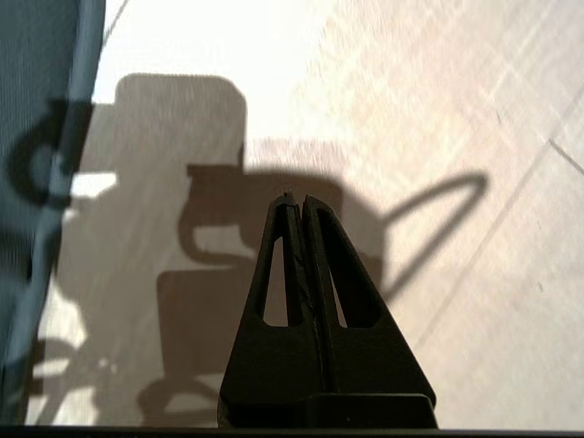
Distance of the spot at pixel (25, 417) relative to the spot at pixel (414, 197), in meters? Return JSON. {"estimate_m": 0.186}
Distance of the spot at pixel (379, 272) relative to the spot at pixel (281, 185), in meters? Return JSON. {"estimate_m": 0.065}
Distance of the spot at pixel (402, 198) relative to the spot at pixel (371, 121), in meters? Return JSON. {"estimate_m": 0.038}
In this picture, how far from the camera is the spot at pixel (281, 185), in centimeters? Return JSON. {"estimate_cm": 15.7}
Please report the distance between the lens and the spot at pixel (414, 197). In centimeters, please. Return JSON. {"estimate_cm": 17.7}
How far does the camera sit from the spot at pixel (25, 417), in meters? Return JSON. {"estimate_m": 0.150}
